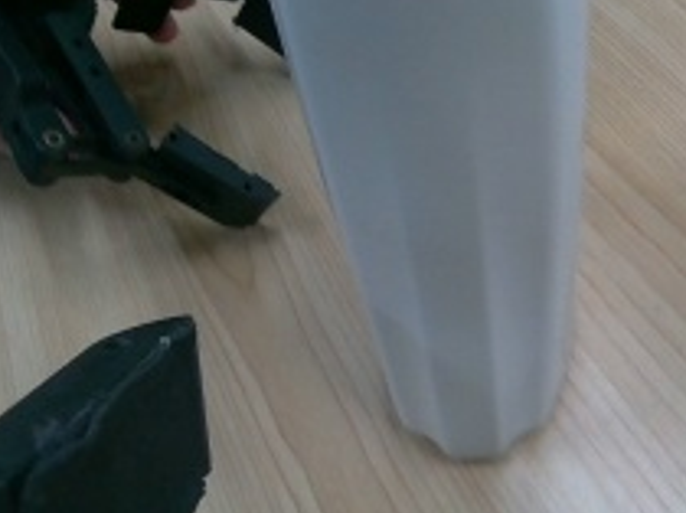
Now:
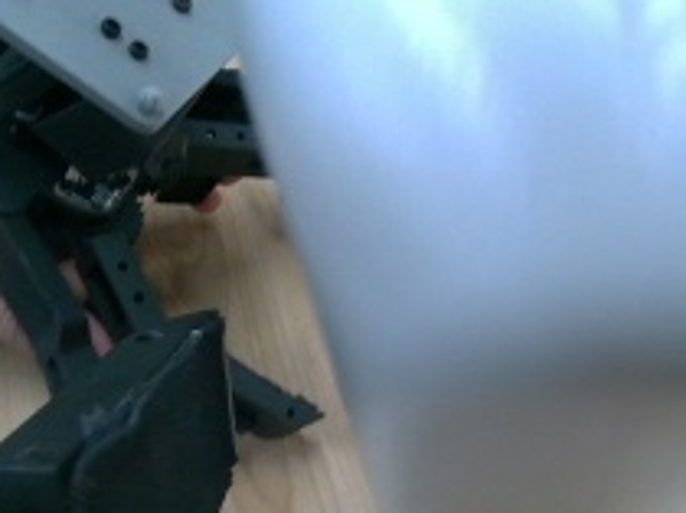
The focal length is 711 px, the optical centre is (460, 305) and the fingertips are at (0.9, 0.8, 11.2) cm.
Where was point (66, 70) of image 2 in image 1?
out of view
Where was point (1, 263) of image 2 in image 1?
out of view
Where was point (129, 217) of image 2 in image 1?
[82, 2]
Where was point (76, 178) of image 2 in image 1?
out of view
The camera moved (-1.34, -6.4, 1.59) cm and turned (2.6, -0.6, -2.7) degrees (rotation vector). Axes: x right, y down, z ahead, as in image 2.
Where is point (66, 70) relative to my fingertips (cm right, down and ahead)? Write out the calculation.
Same point in image 1: out of view, so can't triangulate
Depth ~ 15.6 cm
Right of the camera = (x - centre x) * depth / focal length = (66 - 460) * 15.6 / 711 = -8.6 cm
Down from the camera = (y - centre y) * depth / focal length = (70 - 305) * 15.6 / 711 = -5.2 cm
From the fingertips = (right, down, depth) - fingertips = (-8.6, -5.2, 15.6) - (0.9, 0.8, 11.2) = (-9.5, -6.0, 4.4) cm
Between the fingers? no
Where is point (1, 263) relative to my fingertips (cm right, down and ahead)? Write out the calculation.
Same point in image 1: out of view, so can't triangulate
Depth ~ 18.7 cm
Right of the camera = (x - centre x) * depth / focal length = (1 - 460) * 18.7 / 711 = -12.1 cm
Down from the camera = (y - centre y) * depth / focal length = (263 - 305) * 18.7 / 711 = -1.1 cm
From the fingertips = (right, down, depth) - fingertips = (-12.1, -1.1, 18.7) - (0.9, 0.8, 11.2) = (-13.0, -1.9, 7.5) cm
Between the fingers? no
